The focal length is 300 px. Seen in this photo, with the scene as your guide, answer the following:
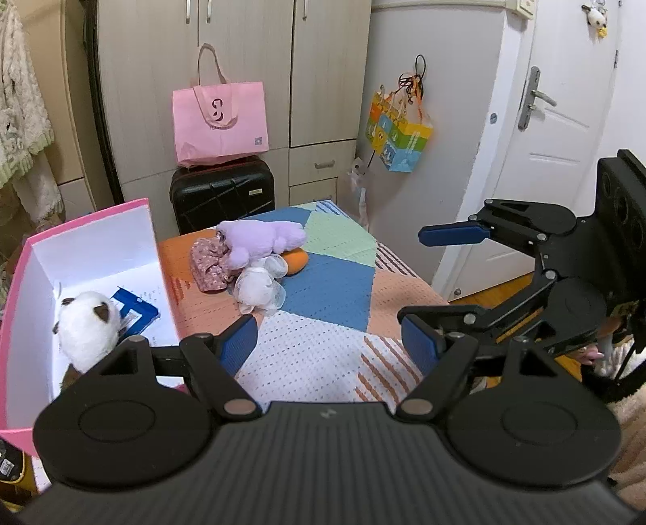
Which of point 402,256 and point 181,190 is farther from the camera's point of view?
point 402,256

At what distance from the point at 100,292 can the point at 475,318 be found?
0.45m

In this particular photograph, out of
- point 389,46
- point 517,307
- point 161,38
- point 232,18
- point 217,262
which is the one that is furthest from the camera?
point 389,46

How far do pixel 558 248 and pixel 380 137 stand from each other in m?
0.95

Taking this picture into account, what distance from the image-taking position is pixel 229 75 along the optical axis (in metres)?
0.88

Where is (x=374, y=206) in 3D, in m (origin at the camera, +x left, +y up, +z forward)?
(-0.223, 0.194, 1.358)

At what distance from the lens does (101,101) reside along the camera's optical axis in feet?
2.37

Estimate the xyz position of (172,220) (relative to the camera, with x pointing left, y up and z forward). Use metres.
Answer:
(0.615, 0.115, 1.094)

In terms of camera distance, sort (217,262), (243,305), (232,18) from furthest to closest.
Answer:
(232,18) → (217,262) → (243,305)

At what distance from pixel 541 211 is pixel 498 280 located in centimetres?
128.9

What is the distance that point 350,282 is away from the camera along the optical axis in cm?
41.0

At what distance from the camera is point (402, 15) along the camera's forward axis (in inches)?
33.58

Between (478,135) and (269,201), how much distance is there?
70.6 cm

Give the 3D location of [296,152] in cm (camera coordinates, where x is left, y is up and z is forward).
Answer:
(12.5, 40.6, 121.3)

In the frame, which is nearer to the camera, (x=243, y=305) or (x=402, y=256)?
(x=243, y=305)

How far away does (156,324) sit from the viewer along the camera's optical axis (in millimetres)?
316

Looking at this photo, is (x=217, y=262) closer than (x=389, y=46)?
Yes

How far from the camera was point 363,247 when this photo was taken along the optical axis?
475 mm

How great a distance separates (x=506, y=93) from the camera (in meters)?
0.66

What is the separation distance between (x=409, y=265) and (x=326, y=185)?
0.54 metres

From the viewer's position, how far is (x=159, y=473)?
0.04 m

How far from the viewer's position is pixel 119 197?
3.085 ft

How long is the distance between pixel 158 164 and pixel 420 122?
3.029 ft
